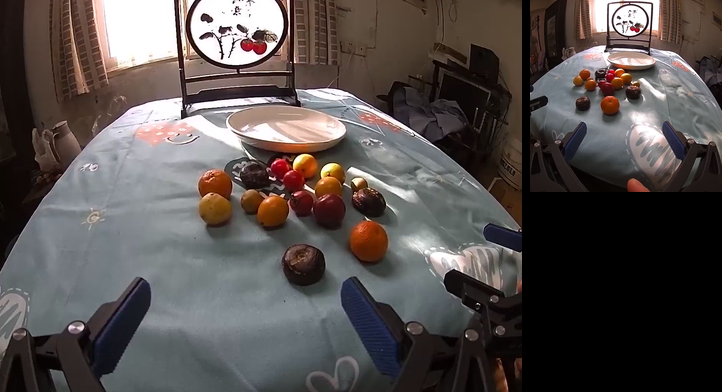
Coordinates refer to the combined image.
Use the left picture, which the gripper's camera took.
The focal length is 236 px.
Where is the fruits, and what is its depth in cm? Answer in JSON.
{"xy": [295, 194], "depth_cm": 28.0}
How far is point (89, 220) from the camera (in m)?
0.294
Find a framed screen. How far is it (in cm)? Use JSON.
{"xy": [235, 26], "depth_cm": 53.7}
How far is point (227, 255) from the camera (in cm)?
24.5
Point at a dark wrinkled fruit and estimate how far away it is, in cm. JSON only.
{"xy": [303, 264], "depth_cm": 20.8}
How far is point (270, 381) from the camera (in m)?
0.134
